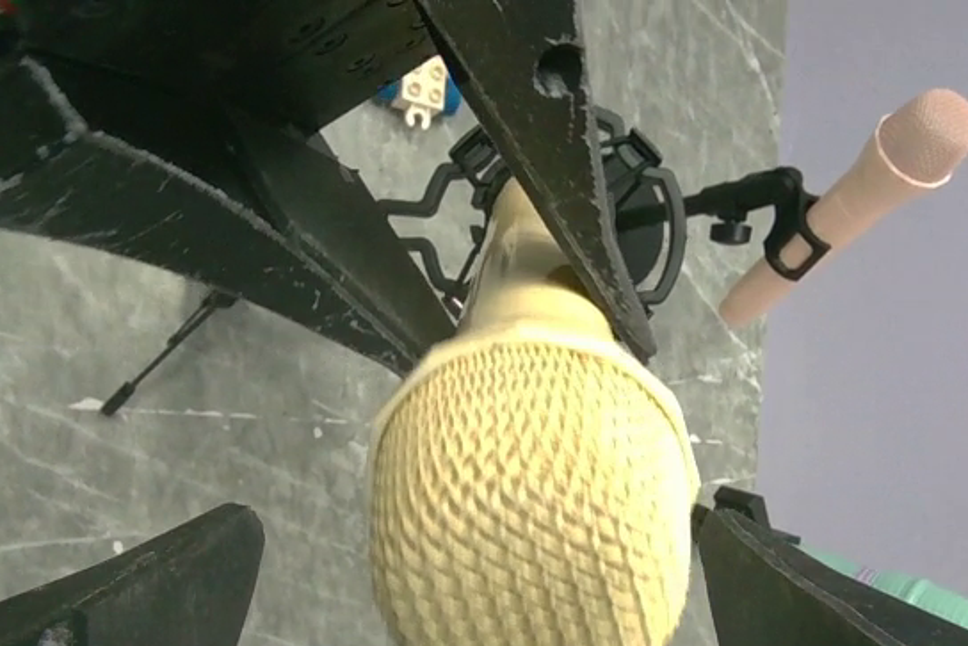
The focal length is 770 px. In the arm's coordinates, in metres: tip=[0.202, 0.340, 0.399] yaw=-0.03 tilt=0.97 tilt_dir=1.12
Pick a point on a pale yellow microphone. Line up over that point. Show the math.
Pale yellow microphone: at (536, 481)
Spot straight below the gripper: (179, 442)
Offset right in the image ≈ -0.023 m (measured in the arm's xy plane; from this camera angle, the point appears right of the landing spot)
Offset up in the image ≈ 0.013 m (measured in the arm's xy plane; from this camera angle, the point appears below the landing spot)
Image right, in the arm's axes = (cos(yaw), sin(yaw)) = (cos(-0.03), sin(-0.03)) = (1.000, -0.030)
Image up, in the arm's axes = (-sin(yaw), cos(yaw)) = (0.030, 1.000)
Move = offset right × image right + offset up × image up = -0.023 × (1.000, -0.030) + 0.013 × (0.030, 1.000) = (-0.023, 0.014) m
Goal = tip + move = (0.202, 0.340) + (-0.023, 0.014) = (0.179, 0.354) m
Distance to move = √((-0.023)² + 0.014²) = 0.027 m
Already lined up (within 0.02 m)? 0.027 ≥ 0.02, so no
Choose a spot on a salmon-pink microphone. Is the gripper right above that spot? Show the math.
Salmon-pink microphone: at (922, 141)
Spot straight below the gripper: (179, 442)
Offset right in the image ≈ 0.327 m
Offset up in the image ≈ 0.165 m
Image right, in the arm's axes = (cos(yaw), sin(yaw)) = (cos(-0.03), sin(-0.03)) = (1.000, -0.030)
Image up, in the arm's axes = (-sin(yaw), cos(yaw)) = (0.030, 1.000)
Move = offset right × image right + offset up × image up = 0.327 × (1.000, -0.030) + 0.165 × (0.030, 1.000) = (0.332, 0.155) m
Goal = tip + move = (0.202, 0.340) + (0.332, 0.155) = (0.534, 0.495) m
Distance to move = √(0.332² + 0.155²) = 0.366 m
Lined up (within 0.02 m)? 0.366 ≥ 0.02, so no
